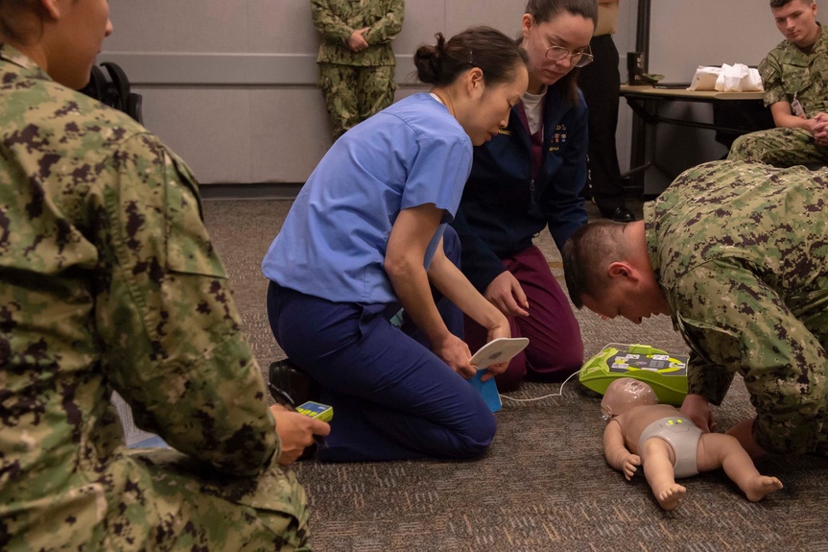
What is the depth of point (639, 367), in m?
2.414
